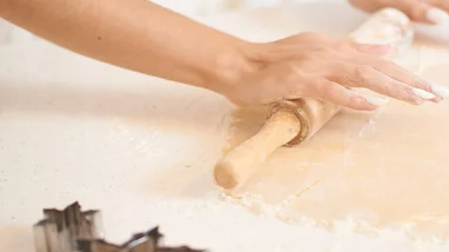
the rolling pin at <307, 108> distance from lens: 98.7 cm
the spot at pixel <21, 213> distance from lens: 91.3 cm
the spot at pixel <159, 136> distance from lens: 102.5 cm
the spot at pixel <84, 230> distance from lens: 86.4 cm
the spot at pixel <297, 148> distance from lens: 99.6 cm
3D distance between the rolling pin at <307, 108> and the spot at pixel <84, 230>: 20.8 cm
